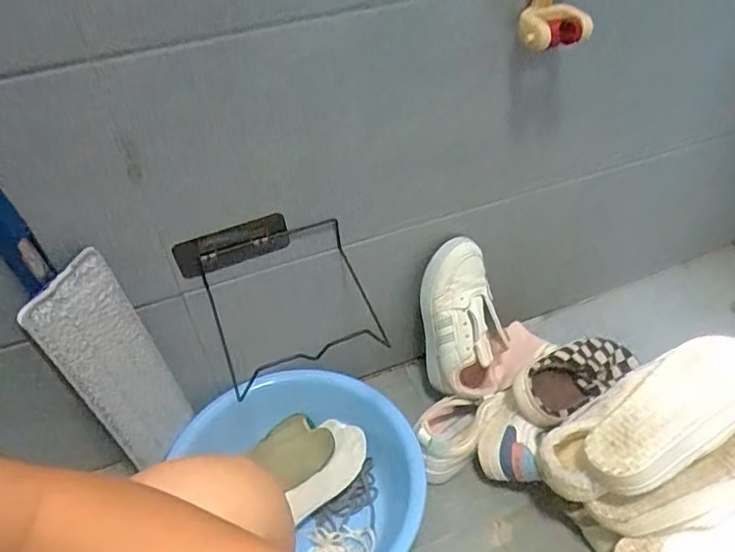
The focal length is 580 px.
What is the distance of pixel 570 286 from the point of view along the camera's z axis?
3.301 ft

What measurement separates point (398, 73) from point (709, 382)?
1.736ft

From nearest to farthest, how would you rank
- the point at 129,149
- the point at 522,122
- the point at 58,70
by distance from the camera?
1. the point at 58,70
2. the point at 129,149
3. the point at 522,122

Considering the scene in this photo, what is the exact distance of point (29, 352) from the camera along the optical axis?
0.645 metres

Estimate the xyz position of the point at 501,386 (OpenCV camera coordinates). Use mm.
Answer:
(199, 165, 856)

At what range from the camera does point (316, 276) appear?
0.771 meters

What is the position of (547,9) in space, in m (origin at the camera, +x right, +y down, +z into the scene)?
(0.193, -0.286, 0.615)

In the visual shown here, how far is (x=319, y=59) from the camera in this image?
2.132 feet

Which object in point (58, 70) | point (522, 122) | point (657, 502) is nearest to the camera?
point (58, 70)

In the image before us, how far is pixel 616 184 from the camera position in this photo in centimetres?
89.9

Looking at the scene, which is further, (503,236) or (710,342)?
(503,236)

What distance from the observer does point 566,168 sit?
0.839 m

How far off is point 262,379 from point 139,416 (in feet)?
0.619

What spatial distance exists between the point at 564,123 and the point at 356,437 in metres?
0.526

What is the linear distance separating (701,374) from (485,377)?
290 millimetres

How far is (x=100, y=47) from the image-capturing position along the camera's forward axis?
508 mm

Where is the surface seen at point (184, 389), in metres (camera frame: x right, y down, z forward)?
(-0.245, 0.152, 0.769)

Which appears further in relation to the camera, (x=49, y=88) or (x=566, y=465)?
(x=566, y=465)

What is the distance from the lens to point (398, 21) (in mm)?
652

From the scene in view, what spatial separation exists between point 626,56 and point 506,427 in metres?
0.522

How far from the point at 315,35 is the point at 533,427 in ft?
1.840

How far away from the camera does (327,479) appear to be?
80.5 centimetres

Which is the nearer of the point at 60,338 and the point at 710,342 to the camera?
the point at 60,338
